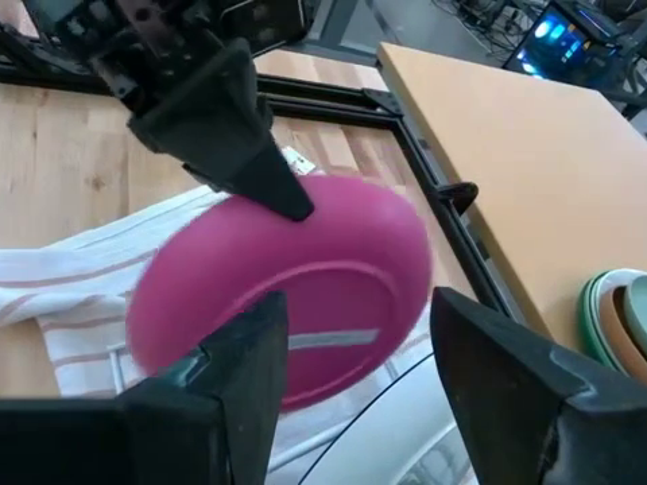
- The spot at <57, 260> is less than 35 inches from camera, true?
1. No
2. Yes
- 2
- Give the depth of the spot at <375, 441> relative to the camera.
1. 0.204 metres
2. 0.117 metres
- 1
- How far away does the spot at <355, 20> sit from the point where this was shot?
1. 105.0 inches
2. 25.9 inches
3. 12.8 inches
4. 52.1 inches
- 1
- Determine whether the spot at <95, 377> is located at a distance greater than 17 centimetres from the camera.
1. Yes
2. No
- 1
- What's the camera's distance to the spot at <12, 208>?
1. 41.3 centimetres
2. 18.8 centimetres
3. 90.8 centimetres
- 1
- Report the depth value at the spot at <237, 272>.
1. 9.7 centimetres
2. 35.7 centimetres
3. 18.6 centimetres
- 3
